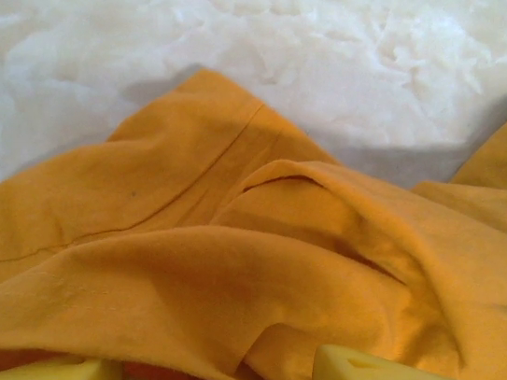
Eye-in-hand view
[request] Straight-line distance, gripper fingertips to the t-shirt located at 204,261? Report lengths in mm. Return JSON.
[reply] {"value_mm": 30}
